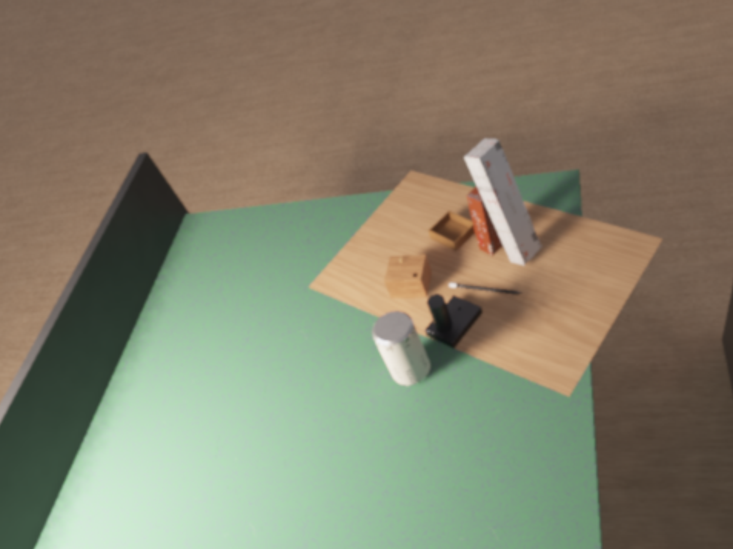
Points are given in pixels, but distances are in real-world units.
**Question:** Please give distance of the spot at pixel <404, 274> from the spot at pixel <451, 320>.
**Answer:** 13.2 cm

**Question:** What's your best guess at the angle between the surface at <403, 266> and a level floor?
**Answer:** 1°

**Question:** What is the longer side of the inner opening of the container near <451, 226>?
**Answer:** 6.4 cm

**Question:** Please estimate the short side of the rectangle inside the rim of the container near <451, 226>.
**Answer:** 5.8 cm

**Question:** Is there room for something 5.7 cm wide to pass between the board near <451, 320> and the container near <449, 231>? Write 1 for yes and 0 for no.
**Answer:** 1

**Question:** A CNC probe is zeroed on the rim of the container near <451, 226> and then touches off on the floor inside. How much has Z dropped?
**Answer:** 1.9 cm

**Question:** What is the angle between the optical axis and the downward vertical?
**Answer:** 46°

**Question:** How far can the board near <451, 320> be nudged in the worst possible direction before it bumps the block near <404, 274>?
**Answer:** 5.2 cm

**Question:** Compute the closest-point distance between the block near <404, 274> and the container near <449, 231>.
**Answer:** 6.5 cm

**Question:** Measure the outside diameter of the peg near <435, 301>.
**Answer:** 3.0 cm

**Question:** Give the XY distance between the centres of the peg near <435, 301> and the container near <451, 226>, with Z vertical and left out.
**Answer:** 23.4 cm

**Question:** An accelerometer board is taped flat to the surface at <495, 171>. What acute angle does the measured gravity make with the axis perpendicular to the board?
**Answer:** 75°

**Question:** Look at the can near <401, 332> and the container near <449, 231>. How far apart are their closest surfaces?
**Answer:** 23.7 cm

